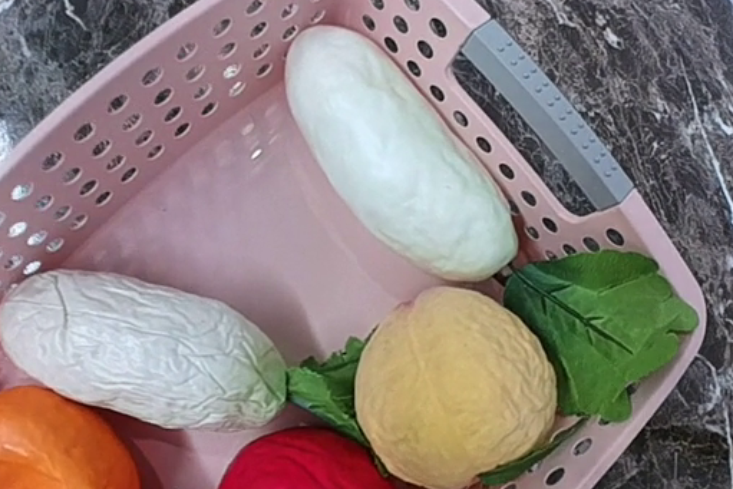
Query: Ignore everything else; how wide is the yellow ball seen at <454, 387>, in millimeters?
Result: 70 millimeters
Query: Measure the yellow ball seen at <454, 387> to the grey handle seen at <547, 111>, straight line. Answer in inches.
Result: 3.8 inches
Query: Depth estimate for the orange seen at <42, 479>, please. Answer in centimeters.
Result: 13.5 centimeters
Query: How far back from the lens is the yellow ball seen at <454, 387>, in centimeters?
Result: 15.0 centimeters
